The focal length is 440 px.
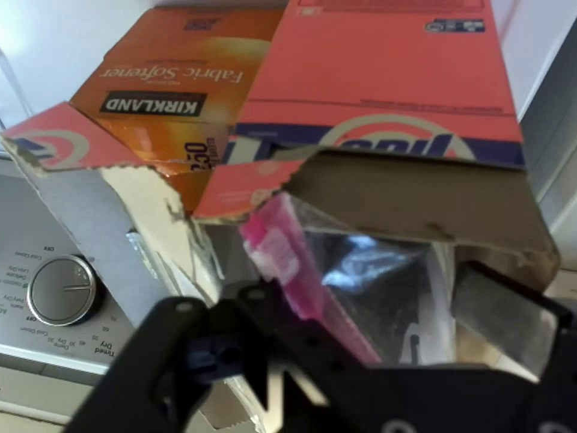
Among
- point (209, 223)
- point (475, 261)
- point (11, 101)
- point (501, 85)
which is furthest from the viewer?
point (11, 101)

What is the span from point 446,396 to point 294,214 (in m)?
0.065

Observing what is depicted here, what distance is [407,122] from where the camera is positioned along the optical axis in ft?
0.526

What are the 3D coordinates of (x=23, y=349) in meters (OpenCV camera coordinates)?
(-0.265, 0.133, 0.439)

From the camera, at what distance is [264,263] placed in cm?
13.3

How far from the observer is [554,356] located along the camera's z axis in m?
0.090

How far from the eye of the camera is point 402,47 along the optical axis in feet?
0.633

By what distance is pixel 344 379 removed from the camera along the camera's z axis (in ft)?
0.269

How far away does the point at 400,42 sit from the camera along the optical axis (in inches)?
7.70

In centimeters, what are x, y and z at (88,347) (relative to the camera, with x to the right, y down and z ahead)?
(-19.7, 12.8, 43.1)

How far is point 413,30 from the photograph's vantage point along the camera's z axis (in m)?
0.203

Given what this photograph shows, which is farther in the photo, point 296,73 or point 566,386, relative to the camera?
point 296,73

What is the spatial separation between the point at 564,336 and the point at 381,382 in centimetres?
4.9

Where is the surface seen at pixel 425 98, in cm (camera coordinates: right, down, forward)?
(5.1, -4.5, 16.7)

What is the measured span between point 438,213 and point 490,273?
0.027 m

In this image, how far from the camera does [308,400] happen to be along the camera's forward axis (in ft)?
0.285

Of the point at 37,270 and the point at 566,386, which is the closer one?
the point at 566,386

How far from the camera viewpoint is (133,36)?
0.933 feet

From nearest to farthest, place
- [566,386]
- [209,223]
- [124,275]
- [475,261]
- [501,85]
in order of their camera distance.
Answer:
[566,386]
[209,223]
[475,261]
[501,85]
[124,275]

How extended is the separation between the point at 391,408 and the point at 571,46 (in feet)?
1.377

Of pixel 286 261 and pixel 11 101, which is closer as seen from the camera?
pixel 286 261

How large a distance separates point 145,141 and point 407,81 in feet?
0.425
